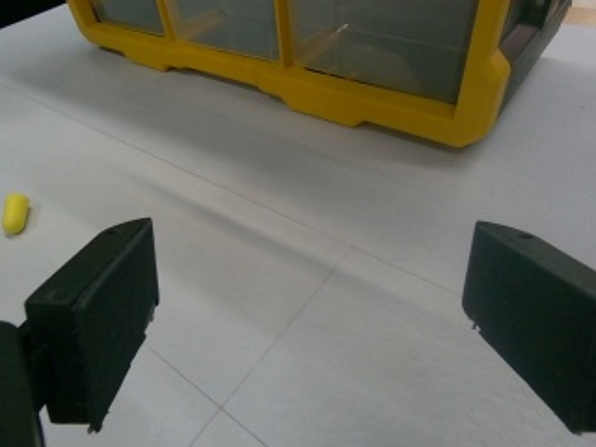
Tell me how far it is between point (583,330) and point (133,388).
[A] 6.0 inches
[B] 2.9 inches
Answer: A
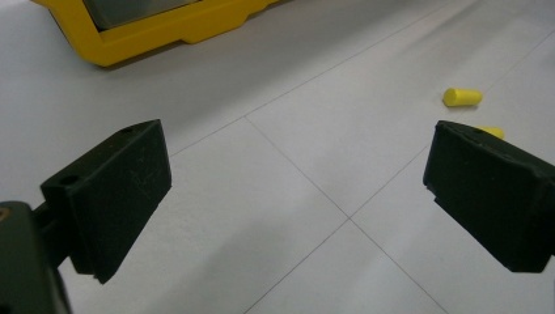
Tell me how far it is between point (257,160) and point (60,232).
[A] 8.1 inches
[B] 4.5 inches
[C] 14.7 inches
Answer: B
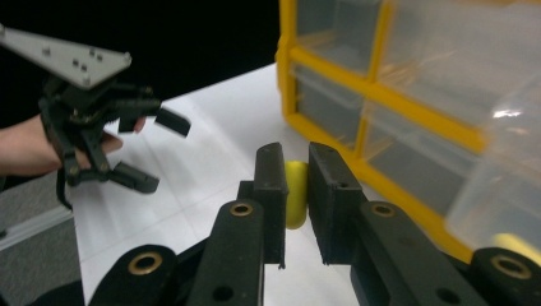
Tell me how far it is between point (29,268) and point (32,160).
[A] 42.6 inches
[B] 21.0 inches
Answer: A
